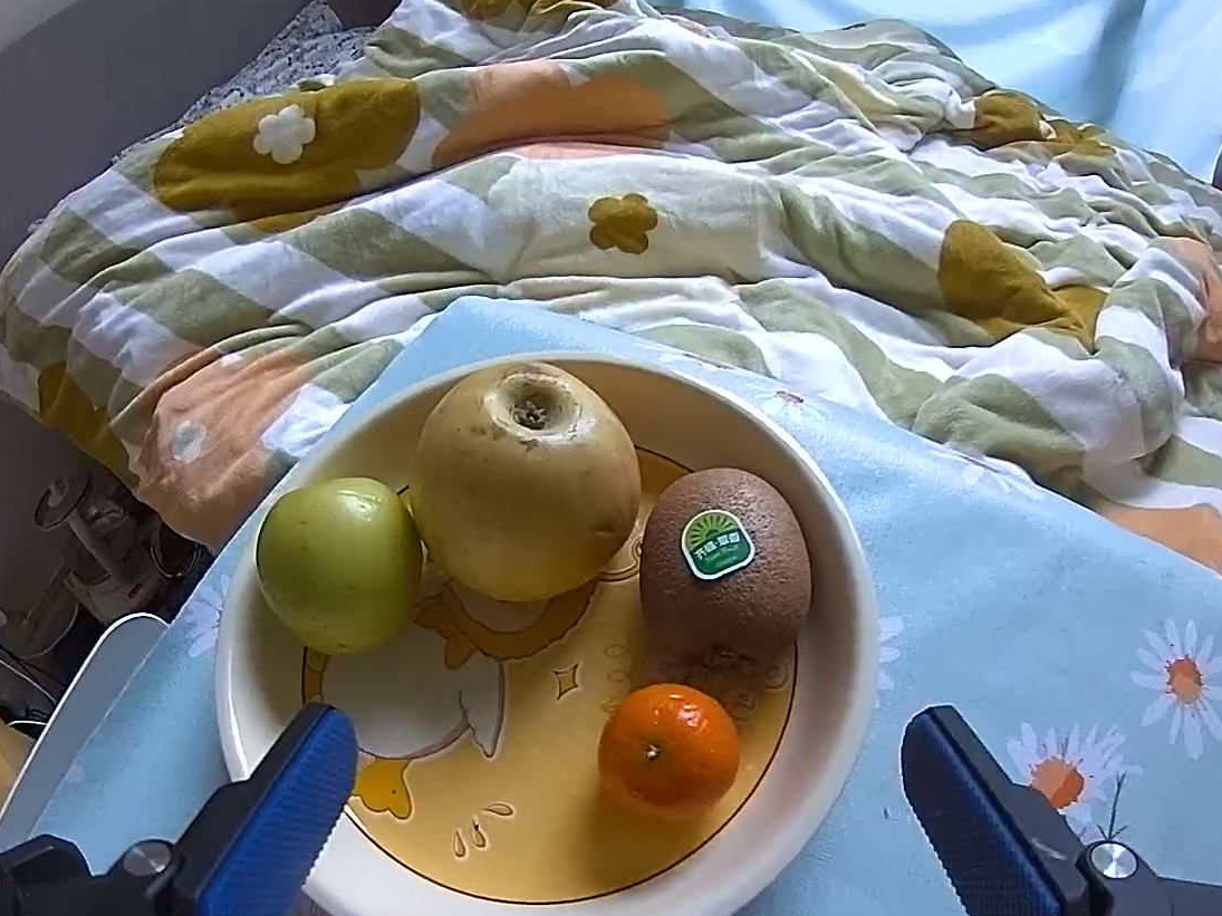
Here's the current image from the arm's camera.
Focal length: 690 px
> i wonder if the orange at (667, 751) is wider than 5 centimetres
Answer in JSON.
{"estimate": false}
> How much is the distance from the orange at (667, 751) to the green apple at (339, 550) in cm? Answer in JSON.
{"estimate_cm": 10.6}
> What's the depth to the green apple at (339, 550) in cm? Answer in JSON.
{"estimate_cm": 18.5}
